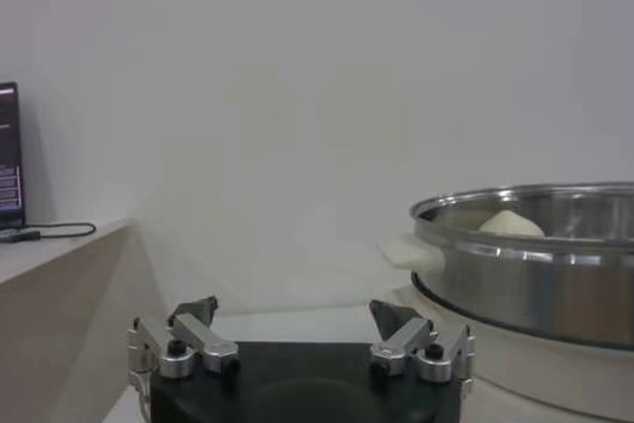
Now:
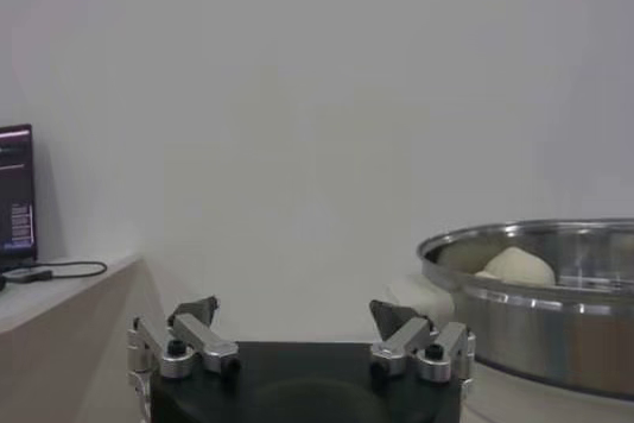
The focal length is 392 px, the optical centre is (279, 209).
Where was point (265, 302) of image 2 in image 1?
[257, 268]
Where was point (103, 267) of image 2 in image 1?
[92, 228]
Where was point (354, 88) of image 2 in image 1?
[351, 50]
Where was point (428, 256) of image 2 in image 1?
[421, 216]
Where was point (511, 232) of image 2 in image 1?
[505, 196]
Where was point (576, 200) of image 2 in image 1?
[571, 169]
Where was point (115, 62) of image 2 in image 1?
[104, 18]
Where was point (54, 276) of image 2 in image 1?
[41, 236]
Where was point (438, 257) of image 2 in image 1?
[432, 218]
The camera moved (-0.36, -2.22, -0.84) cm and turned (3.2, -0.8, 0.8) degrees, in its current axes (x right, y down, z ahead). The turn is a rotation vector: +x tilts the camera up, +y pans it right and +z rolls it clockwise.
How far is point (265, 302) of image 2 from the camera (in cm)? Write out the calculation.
Match in image 1: (257, 268)
Lens distortion: small
Corrected for the turn = (257, 268) rotated by (-3.2, 0.8, -0.8) degrees = (263, 291)
Disparity in y = 291 - 302 = -11 px
Pixels from centre = 291 - 209 = 82 px
Depth = (focal length * move down - pixels from centre * move ahead) / disparity = (392 * (-2.22) - 82 * (-0.84)) / (-11) = (-870.24 - (-68.88)) / (-11) = -801.36 / (-11) = 72.9 cm
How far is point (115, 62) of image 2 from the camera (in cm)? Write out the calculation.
Match in image 1: (104, 18)
Lens distortion: small
Corrected for the turn = (104, 18) rotated by (-3.2, 0.8, -0.8) degrees = (112, 48)
Disparity in y = 48 - 62 = -14 px
Pixels from centre = 48 - 209 = -161 px
Depth = (focal length * move down - pixels from centre * move ahead) / disparity = (392 * (-2.22) - (-161) * (-0.84)) / (-14) = (-870.24 - 135.24) / (-14) = -1005.48 / (-14) = 71.8 cm
